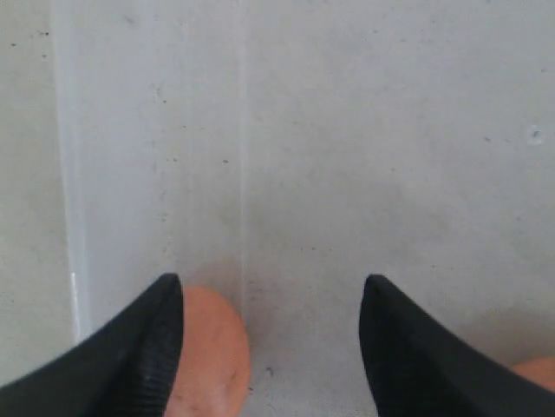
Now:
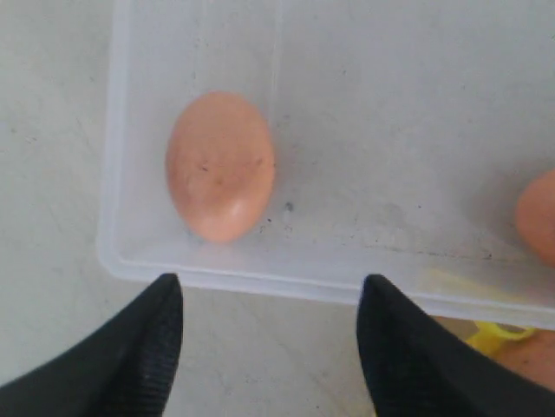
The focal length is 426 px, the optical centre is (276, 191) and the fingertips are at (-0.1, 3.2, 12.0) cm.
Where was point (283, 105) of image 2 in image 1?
[255, 280]
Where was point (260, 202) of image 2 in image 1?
[237, 408]
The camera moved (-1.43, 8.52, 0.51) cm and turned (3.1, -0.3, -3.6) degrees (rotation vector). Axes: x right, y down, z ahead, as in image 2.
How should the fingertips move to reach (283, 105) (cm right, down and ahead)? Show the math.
Match in image 1: (255, 280)
Lens distortion: small
Corrected for the turn = (255, 280) rotated by (-3.1, 0.3, 3.6) degrees = (251, 303)
Parallax in y = 303 - 105 = 198 px
Pixels from centre = 303 - 191 = 112 px
Depth = (focal length × move down - pixels from centre × move ahead) / parallax = (426 × 8.52 - 112 × 0.51) / 198 = (3629.52 - 57.12) / 198 = 3572.4 / 198 = 18.0 cm
Right of the camera = (x - centre x) × depth / focal length = (283 - 276) × 18.0 / 426 = 0.3 cm
Down from the camera = (y - centre y) × depth / focal length = (105 - 191) × 18.0 / 426 = -3.6 cm
Offset = (right, down, depth) - fingertips = (0.3, -3.6, 18.0) - (-0.1, 3.2, 12.0) = (0.4, -6.8, 6.0) cm
Is that point where the fingertips would close? no
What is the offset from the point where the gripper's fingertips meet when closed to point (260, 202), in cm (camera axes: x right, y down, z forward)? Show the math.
Match in image 1: (237, 408)
Lens distortion: small
Corrected for the turn = (237, 408) rotated by (-3.1, 0.3, 3.6) degrees = (223, 435)
Parallax in y = 435 - 202 = 233 px
Pixels from centre = 435 - 191 = 244 px
Depth = (focal length × move down - pixels from centre × move ahead) / parallax = (426 × 8.52 - 244 × 0.51) / 233 = (3629.52 - 124.44) / 233 = 3505.08 / 233 = 15.0 cm
Right of the camera = (x - centre x) × depth / focal length = (260 - 276) × 15.0 / 426 = -0.6 cm
Down from the camera = (y - centre y) × depth / focal length = (202 - 191) × 15.0 / 426 = 0.4 cm
Offset = (right, down, depth) - fingertips = (-0.6, 0.4, 15.0) - (-0.1, 3.2, 12.0) = (-0.5, -2.8, 3.0) cm
Is that point where the fingertips would close? no
